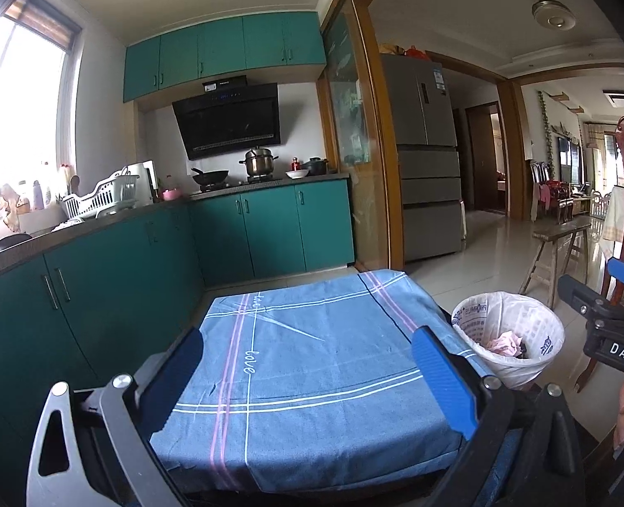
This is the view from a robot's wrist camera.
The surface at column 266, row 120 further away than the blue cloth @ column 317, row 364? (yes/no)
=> Yes
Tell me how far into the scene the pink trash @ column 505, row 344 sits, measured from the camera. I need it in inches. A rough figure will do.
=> 18 inches
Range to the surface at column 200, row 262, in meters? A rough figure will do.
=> 1.93 meters
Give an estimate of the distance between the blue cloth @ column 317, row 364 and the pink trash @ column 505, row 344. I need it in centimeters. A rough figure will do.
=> 44 centimeters
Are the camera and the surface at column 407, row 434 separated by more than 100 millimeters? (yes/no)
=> Yes
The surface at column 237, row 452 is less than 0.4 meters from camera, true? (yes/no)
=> Yes
